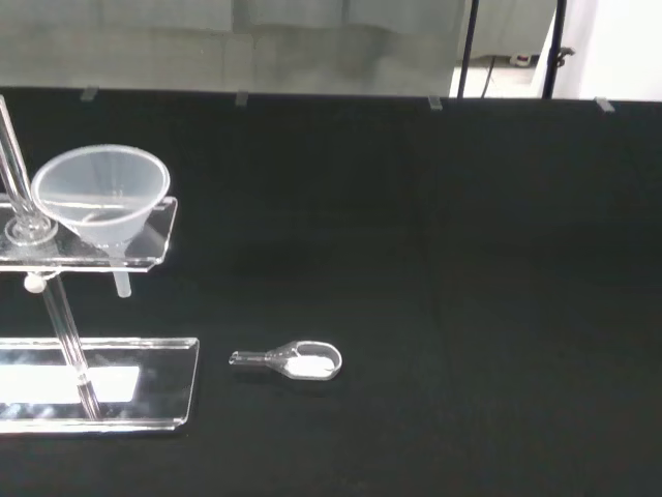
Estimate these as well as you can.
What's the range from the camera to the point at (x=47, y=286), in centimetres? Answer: Looks like 48.9 cm.
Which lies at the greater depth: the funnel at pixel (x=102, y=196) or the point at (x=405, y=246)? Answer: The point at (x=405, y=246), I'd say.
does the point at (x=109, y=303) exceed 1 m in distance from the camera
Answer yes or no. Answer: No.
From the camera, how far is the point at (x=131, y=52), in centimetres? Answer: Depth: 117.0 cm.
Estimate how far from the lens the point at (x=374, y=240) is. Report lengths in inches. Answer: Maybe 29.7 in.
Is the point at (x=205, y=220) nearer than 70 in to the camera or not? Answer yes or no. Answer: Yes.
